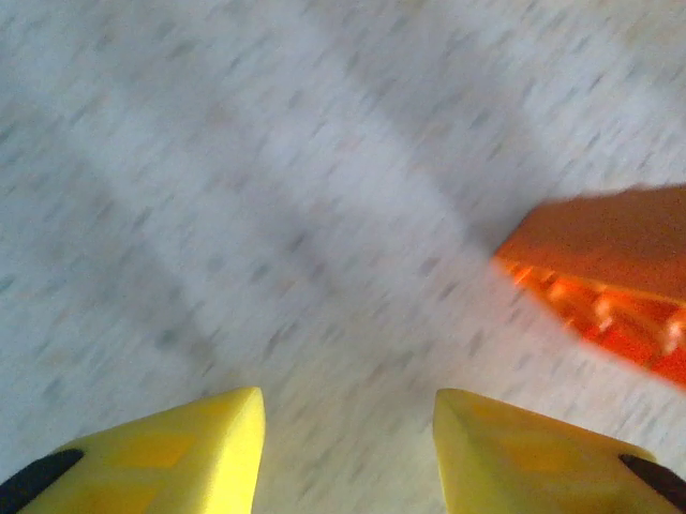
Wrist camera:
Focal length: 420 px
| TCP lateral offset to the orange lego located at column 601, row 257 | 4.0 cm to the right |
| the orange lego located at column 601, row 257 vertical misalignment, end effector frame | 4.3 cm up |
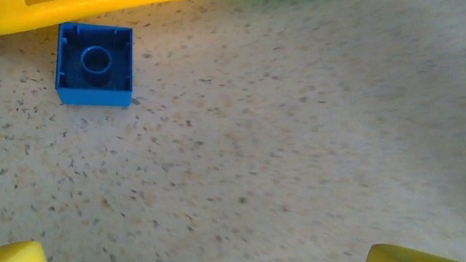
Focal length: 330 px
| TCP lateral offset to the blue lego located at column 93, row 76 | 4.9 cm to the left |
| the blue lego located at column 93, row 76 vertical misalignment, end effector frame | 3.2 cm up |
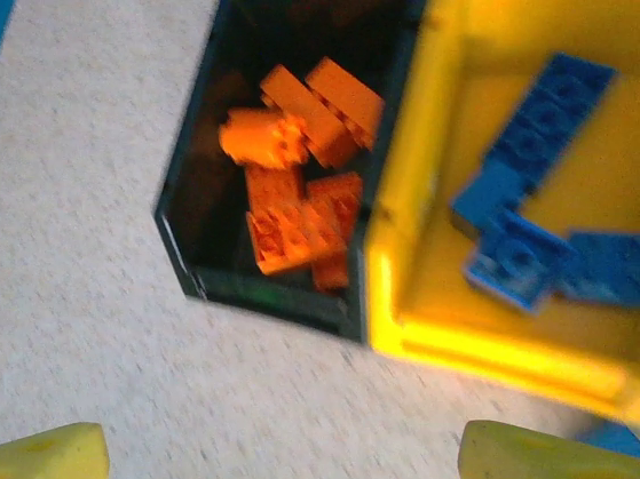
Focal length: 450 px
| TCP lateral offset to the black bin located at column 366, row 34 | 4.9 cm to the right |
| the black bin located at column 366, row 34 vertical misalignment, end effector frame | 8.5 cm up |
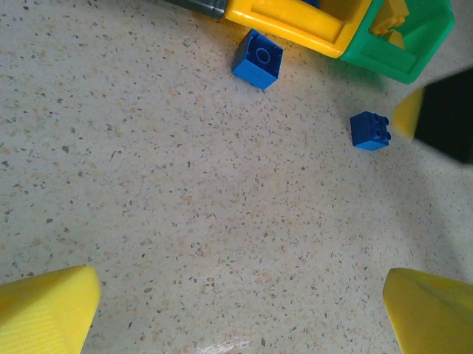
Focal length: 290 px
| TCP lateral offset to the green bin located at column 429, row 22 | 19.7 cm to the right |
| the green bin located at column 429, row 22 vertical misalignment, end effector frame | 8.1 cm up |
